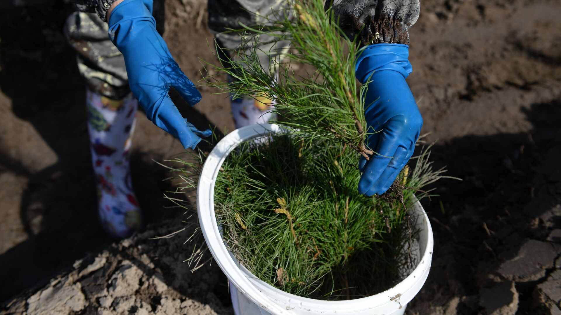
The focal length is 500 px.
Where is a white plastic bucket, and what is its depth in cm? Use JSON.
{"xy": [273, 296], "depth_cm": 50.7}
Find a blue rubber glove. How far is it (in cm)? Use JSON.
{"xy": [387, 114], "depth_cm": 53.1}
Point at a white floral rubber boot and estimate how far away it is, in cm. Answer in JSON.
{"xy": [114, 161], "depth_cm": 91.4}
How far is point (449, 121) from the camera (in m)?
1.08
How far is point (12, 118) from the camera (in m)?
1.15
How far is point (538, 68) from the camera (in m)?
1.19
